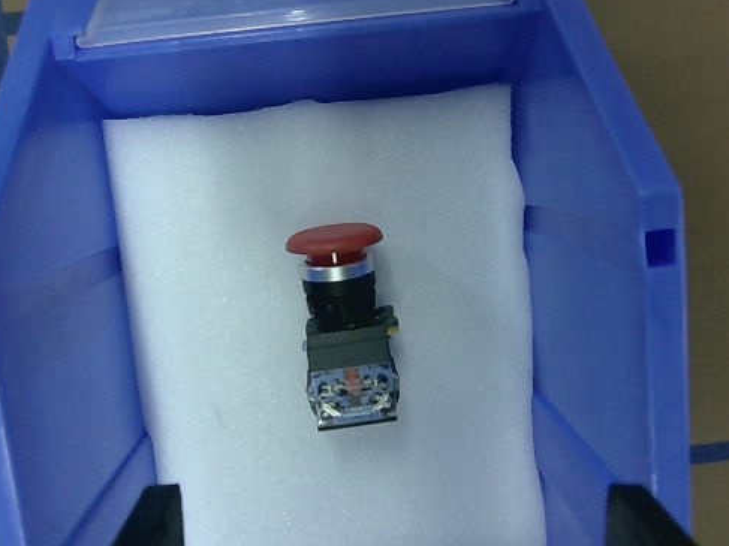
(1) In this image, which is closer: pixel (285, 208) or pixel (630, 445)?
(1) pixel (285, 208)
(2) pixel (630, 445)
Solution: (2) pixel (630, 445)
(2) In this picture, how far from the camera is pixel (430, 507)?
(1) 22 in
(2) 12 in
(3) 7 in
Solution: (2) 12 in
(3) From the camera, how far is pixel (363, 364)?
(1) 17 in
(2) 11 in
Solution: (2) 11 in
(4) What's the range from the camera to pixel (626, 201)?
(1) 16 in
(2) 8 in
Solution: (2) 8 in
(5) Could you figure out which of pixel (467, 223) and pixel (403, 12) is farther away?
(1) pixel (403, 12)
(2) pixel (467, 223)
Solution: (2) pixel (467, 223)
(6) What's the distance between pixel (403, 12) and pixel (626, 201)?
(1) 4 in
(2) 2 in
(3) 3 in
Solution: (1) 4 in
